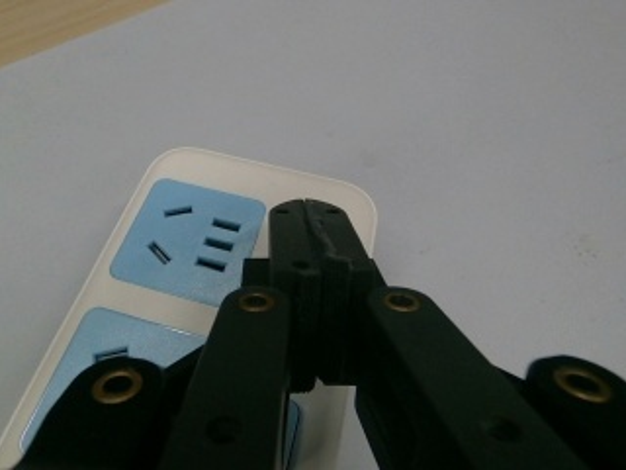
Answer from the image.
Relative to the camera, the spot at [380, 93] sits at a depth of 7.5 inches.
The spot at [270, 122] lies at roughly 7.0 inches from the camera.
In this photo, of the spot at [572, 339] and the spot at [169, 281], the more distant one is the spot at [572, 339].
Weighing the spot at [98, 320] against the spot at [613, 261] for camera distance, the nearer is the spot at [98, 320].
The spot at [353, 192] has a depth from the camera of 5.0 inches.
